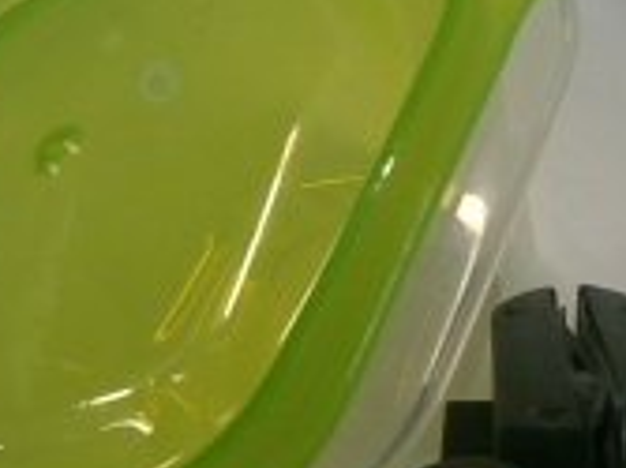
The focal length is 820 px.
**Which is the closer of the two, point (327, 121) or point (624, 125)?**
point (624, 125)

**Quick one: depth of the green lid near (99, 237) in metres? Round it. Just the number.**
0.18

**Out of point (91, 76) and point (84, 428), which is closer in?**
point (84, 428)

**Which is farther away in this picture, point (500, 466) or point (35, 357)?**
point (35, 357)

**How far is point (215, 166) from me, looking through this camera in metres? Round it. Just the number.**
0.18

**Work out how far the green lid near (99, 237) is from point (91, 76). I need it in metres. Round it. Just the number.**
0.04

